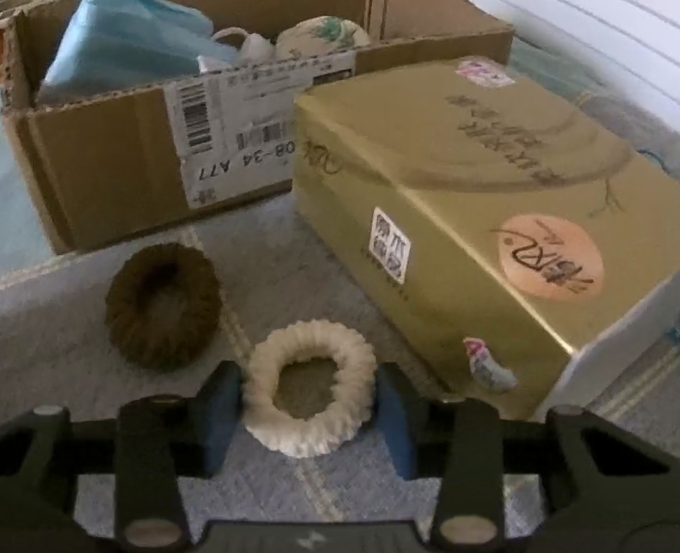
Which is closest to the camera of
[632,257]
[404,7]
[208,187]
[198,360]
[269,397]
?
[632,257]

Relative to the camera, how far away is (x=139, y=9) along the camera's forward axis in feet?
0.600

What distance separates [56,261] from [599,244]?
0.199 meters

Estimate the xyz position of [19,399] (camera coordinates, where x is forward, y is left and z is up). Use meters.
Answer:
(0.157, 0.109, -0.044)

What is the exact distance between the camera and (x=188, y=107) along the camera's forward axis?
17.9 centimetres

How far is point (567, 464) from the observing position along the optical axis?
7.4 centimetres

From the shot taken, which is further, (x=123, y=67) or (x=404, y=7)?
(x=404, y=7)

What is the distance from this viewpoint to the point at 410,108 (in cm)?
17.5

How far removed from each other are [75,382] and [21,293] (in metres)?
0.053

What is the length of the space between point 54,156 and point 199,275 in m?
0.067

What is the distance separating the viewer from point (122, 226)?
0.202m

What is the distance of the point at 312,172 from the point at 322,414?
0.088 meters

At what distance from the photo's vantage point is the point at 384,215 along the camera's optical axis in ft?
0.529

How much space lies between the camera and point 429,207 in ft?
0.468

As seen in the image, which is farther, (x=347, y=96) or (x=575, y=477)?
(x=347, y=96)

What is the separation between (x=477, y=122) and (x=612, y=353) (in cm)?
8.6

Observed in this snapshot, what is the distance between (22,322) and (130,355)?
0.179ft

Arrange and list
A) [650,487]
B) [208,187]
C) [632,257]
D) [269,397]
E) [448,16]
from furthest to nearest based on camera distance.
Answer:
[448,16]
[208,187]
[269,397]
[632,257]
[650,487]

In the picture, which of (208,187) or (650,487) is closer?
(650,487)

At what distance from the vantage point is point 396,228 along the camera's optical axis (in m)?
0.157

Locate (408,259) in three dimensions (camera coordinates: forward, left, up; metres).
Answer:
(0.158, -0.020, 0.005)

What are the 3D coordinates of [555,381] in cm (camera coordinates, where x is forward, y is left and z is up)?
(12.0, -5.1, -2.5)

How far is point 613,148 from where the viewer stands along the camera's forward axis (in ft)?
0.549
